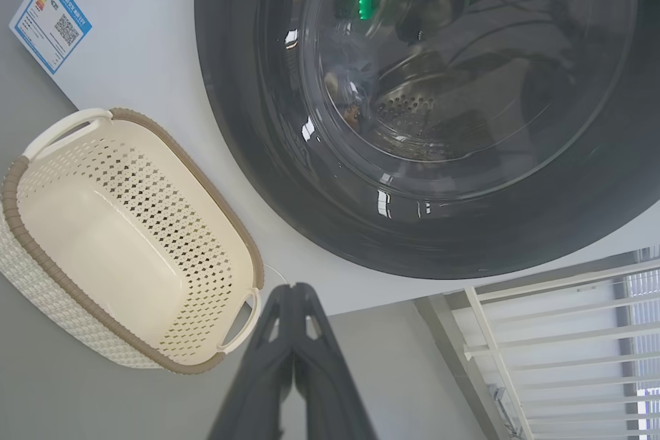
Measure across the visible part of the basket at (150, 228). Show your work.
Real span ≈ 23.1 cm
Edges: (56, 323), (203, 176)
Apparent span = √((203 - 56)² + (323 - 176)²) = 208 px
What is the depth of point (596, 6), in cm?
26.4
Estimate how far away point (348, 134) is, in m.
0.391
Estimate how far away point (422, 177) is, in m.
0.391
